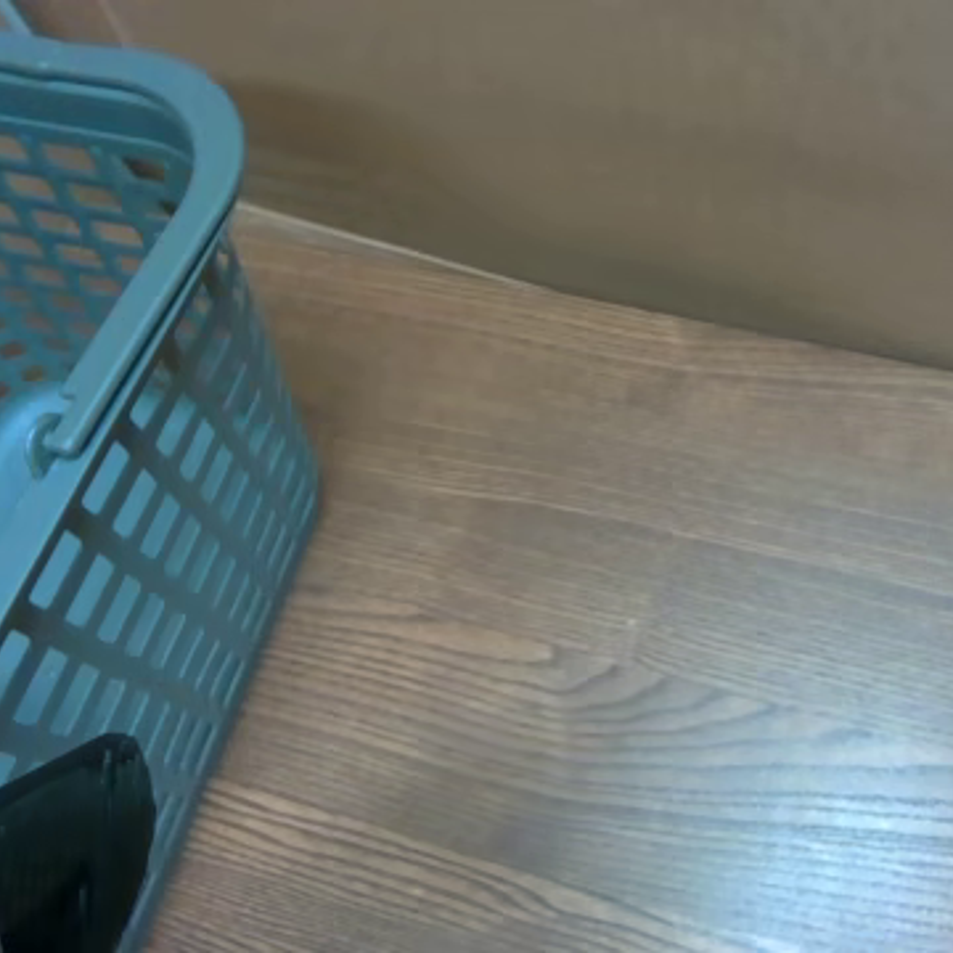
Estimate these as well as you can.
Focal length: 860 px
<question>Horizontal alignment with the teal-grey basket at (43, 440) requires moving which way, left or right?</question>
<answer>Left, no doubt.</answer>
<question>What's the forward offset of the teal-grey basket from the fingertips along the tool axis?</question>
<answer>The teal-grey basket is 17.2 cm ahead.</answer>
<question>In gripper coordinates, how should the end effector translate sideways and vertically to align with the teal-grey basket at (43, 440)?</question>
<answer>Move the gripper 17.0 cm left and 3.4 cm down.</answer>
